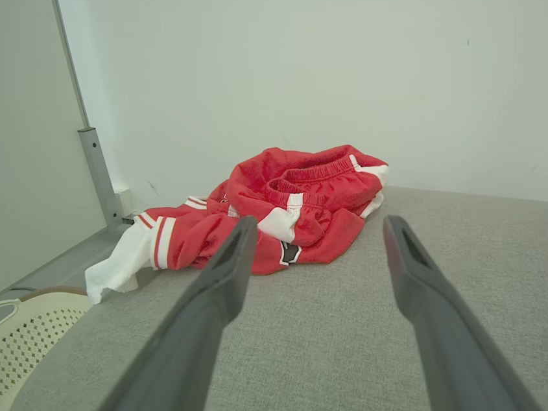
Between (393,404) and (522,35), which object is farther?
(522,35)

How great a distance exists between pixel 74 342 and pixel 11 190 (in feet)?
2.296

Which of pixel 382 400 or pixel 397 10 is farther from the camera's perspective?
pixel 397 10

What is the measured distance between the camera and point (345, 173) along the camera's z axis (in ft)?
1.212

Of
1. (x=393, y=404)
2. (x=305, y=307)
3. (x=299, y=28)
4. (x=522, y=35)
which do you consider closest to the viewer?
(x=393, y=404)

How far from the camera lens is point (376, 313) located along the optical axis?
0.261 metres

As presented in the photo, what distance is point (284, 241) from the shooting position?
32.8cm

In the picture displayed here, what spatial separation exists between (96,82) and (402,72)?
0.849 metres

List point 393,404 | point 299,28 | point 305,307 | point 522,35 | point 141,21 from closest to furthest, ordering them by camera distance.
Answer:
point 393,404 < point 305,307 < point 522,35 < point 299,28 < point 141,21

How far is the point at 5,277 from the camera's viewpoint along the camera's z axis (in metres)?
0.841

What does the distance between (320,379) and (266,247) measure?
0.127 m

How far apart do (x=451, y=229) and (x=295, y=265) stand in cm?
18.9

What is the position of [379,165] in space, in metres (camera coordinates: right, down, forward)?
(0.133, -0.050, 0.391)

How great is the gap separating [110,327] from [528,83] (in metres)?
0.757

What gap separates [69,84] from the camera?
0.906 metres

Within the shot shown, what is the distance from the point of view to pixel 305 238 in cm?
31.8

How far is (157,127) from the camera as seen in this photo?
0.954 metres

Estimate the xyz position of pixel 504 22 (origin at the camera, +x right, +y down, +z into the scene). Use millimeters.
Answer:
(426, -341, 524)

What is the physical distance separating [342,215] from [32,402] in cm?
29.9

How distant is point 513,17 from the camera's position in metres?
0.516

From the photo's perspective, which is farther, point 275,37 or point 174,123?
point 174,123

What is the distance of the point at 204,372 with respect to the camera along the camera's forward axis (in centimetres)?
7.2

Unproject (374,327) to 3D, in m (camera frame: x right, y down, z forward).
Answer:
(0.080, 0.097, 0.251)
